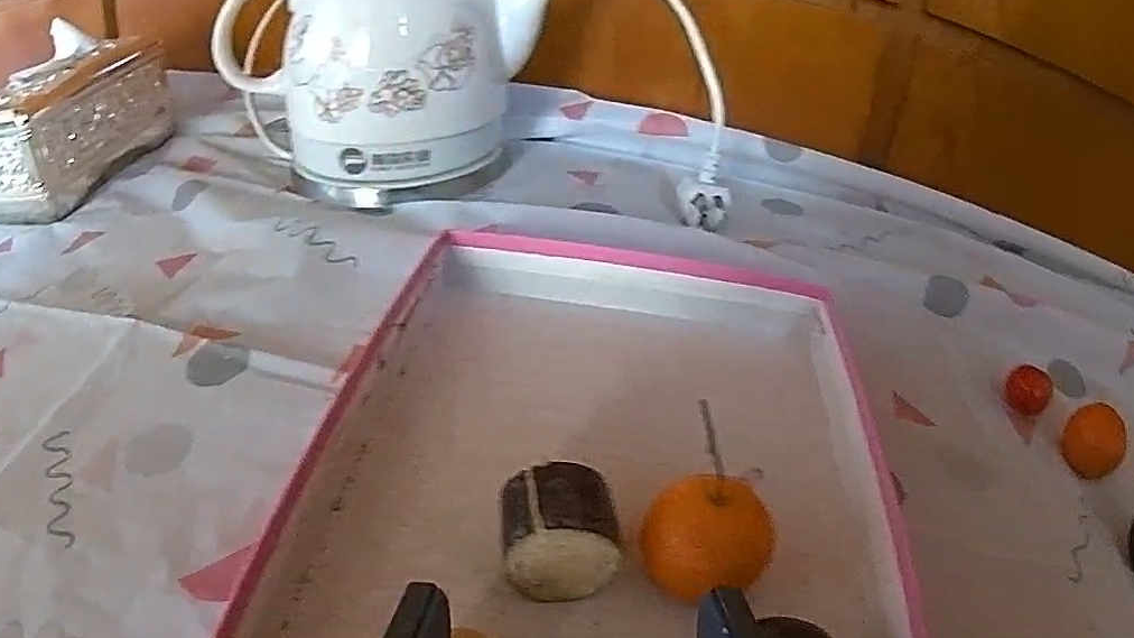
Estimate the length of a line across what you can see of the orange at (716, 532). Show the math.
Physical span ≈ 4.0 cm
Opposite edges: (641, 554), (770, 517)
Apparent span = √((770 - 641)² + (554 - 517)²) = 134 px
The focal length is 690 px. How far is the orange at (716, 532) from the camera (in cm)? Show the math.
Distance = focal length · physical span / apparent span = 690 · 4.0 / 134 = 20.6 cm
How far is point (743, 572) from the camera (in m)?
0.194
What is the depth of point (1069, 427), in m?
0.287
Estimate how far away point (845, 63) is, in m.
0.440
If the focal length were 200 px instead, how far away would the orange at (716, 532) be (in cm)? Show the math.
Distance = focal length · physical span / apparent span = 200 · 4.0 / 134 = 6.0 cm
